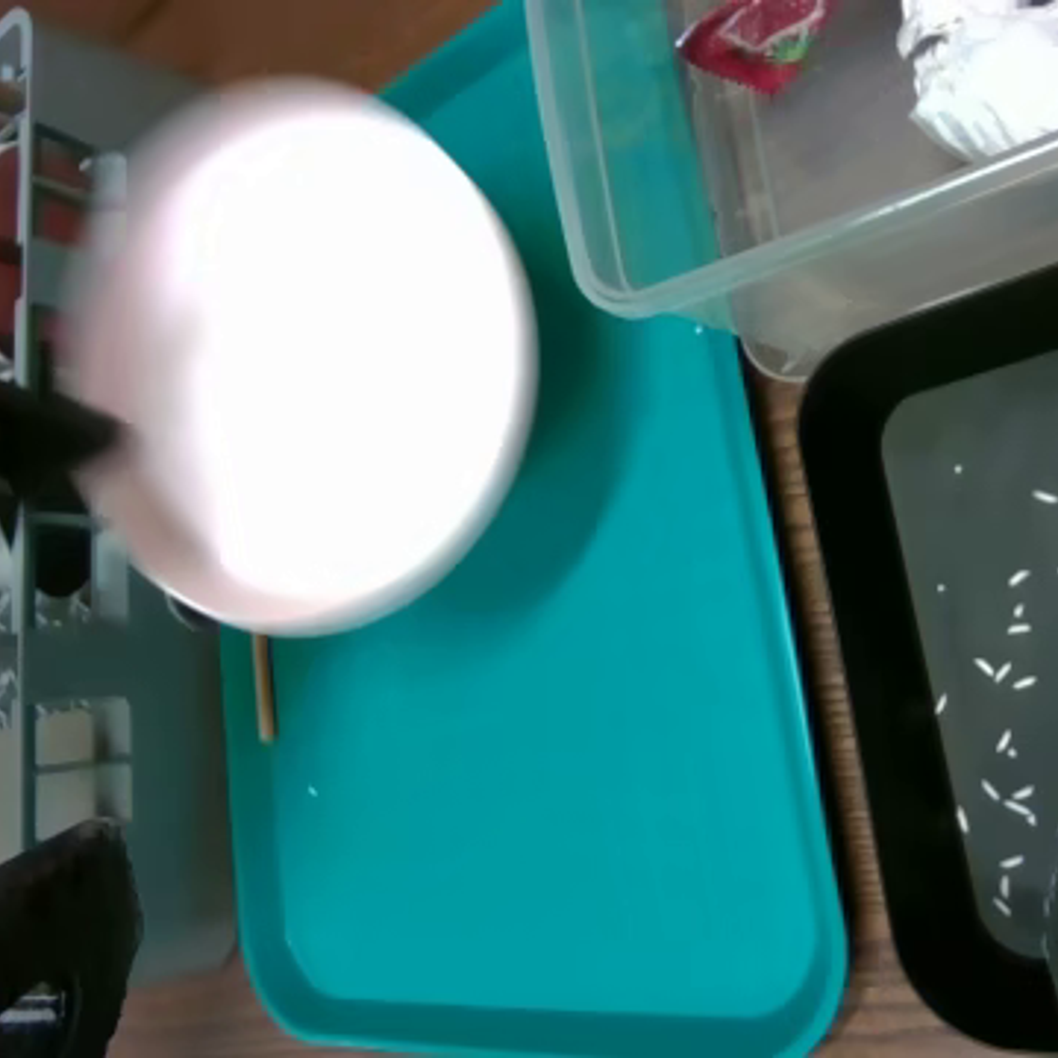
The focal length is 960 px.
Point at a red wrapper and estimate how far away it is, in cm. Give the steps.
Pixel: (750, 48)
Opposite edges: (680, 47), (806, 47)
Size in pixels = 806 - 680 = 126 px
Physical size ≈ 4.2 cm
Distance from the camera = focal length · physical size / size in pixels = 960 · 4.2 / 126 = 32.0 cm
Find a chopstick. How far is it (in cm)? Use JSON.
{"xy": [265, 721], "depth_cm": 46.3}
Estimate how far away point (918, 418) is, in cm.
29.1
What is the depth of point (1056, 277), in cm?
23.8
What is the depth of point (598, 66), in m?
0.26
